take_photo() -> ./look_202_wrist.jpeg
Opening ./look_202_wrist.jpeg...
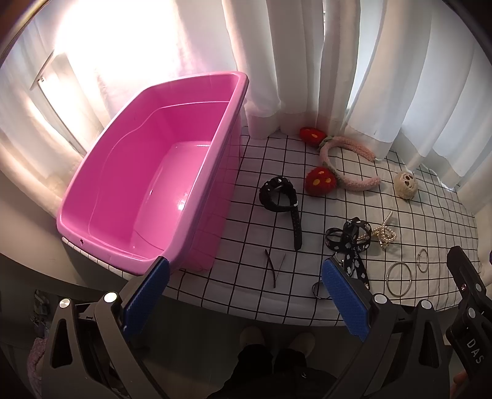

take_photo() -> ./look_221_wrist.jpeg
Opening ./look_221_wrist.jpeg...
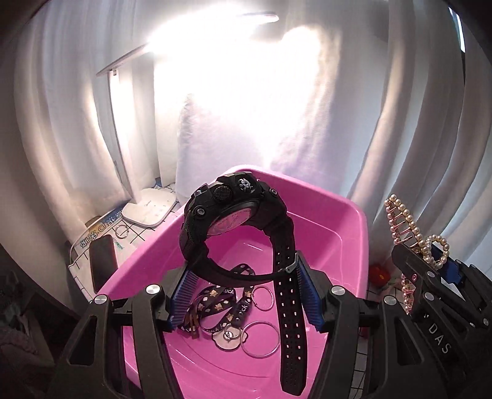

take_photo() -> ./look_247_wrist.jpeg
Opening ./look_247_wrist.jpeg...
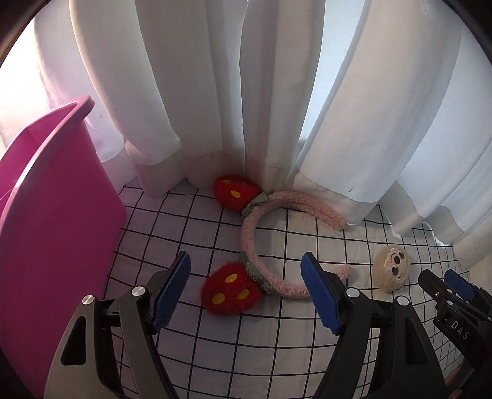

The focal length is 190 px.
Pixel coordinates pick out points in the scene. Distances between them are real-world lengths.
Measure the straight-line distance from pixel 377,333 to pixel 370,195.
Straight-line distance, pixel 377,333 to pixel 370,195: 197 millimetres.
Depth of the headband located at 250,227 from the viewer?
The scene depth at the headband located at 250,227 is 222 millimetres.
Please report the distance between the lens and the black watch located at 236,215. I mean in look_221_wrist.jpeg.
From the lens, the black watch located at 236,215 is about 99 millimetres away.
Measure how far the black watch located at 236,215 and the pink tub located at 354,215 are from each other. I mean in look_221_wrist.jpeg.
distance from the black watch located at 236,215 to the pink tub located at 354,215 is roughly 245 millimetres
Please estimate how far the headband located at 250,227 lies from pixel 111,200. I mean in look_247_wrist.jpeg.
Measured in 3D, the distance from the headband located at 250,227 to pixel 111,200 is 188 millimetres.
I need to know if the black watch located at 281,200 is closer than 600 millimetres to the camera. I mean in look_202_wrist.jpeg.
Yes
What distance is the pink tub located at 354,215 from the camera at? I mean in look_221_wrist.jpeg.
Along the camera's viewing axis, the pink tub located at 354,215 is 267 millimetres out.
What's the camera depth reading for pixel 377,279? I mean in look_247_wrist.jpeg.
The camera is separated from pixel 377,279 by 199 millimetres.
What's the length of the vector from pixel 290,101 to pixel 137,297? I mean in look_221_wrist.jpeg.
The straight-line distance between pixel 290,101 and pixel 137,297 is 303 millimetres.
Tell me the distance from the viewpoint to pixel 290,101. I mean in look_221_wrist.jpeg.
Pixel 290,101 lies at roughly 257 millimetres from the camera.
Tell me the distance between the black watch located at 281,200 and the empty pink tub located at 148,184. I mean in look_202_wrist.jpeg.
Measured in 3D, the distance from the black watch located at 281,200 to the empty pink tub located at 148,184 is 300 millimetres.
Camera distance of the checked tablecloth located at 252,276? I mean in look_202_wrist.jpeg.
Measured from the camera, the checked tablecloth located at 252,276 is 299 millimetres away.
